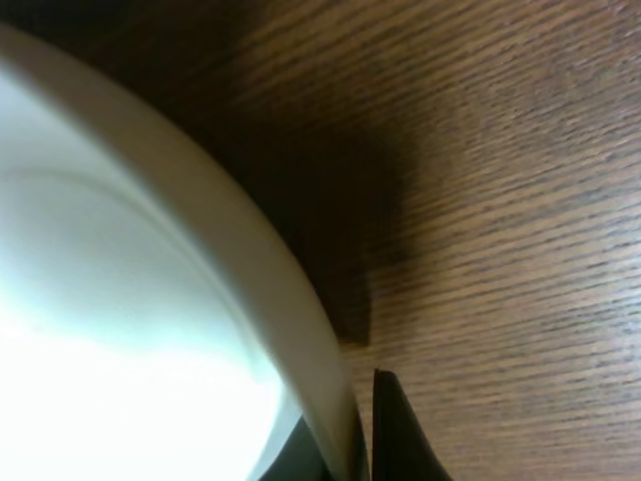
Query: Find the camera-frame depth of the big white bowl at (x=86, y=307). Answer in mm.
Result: Approximately 123 mm
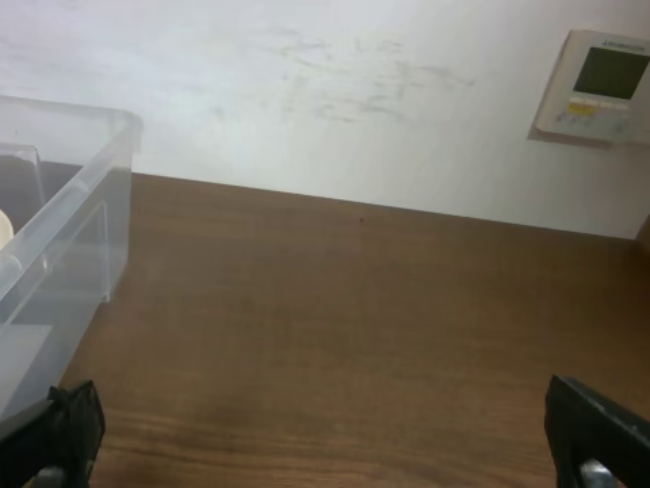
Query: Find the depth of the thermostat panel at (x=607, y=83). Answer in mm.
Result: Approximately 553 mm
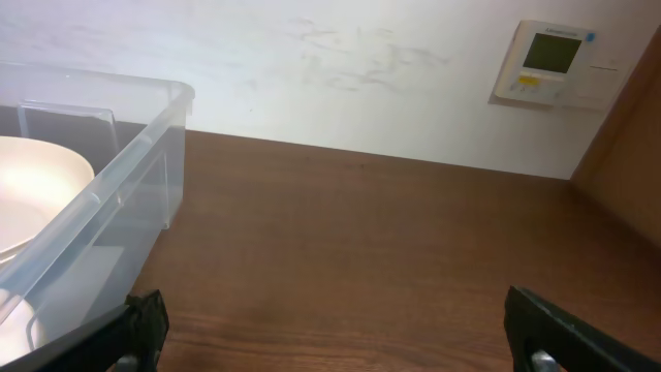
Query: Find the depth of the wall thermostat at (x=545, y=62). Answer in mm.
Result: Approximately 547 mm
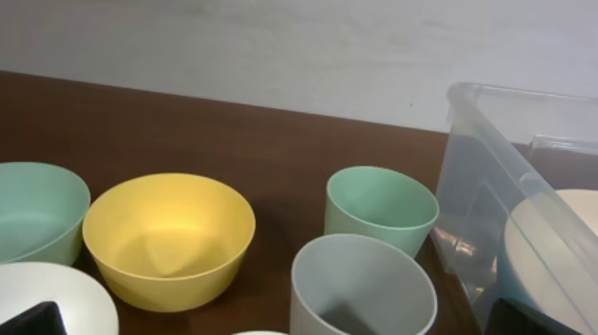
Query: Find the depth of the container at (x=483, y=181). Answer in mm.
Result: Approximately 319 mm
